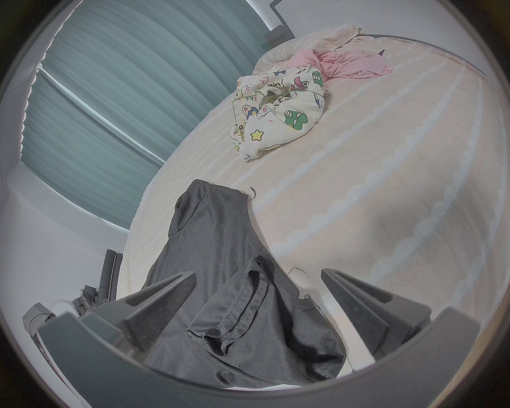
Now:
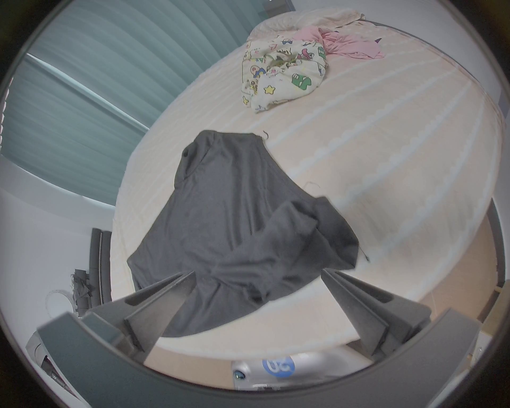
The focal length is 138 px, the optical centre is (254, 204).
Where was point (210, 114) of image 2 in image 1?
[209, 158]
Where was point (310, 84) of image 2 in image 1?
[306, 121]
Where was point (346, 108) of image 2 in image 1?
[353, 150]
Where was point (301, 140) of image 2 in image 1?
[292, 202]
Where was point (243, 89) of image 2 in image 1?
[232, 135]
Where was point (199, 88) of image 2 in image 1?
[206, 126]
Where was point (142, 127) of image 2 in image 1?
[158, 160]
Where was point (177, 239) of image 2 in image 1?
hidden
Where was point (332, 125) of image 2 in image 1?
[334, 179]
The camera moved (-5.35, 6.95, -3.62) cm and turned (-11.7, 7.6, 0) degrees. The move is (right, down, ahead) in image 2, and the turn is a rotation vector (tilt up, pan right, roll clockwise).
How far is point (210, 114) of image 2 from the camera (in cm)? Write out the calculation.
Match in image 1: (209, 158)
Lens distortion: too large to triangulate
Depth ≈ 40.0 cm
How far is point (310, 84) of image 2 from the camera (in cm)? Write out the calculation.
Match in image 1: (306, 121)
Lens distortion: too large to triangulate
Depth ≈ 22.1 cm
